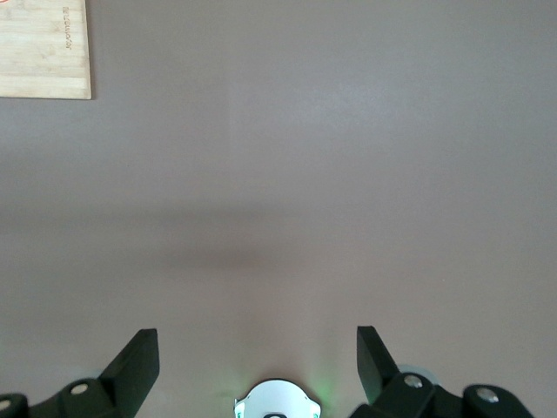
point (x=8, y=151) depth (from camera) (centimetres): 65.2
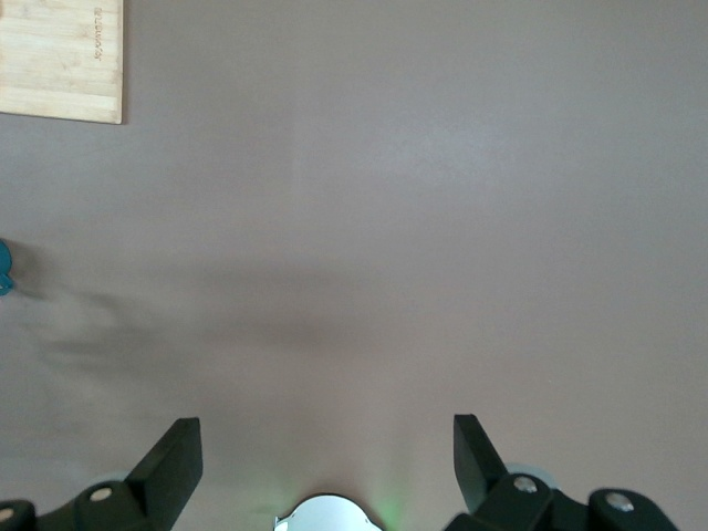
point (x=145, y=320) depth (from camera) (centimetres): 68.7
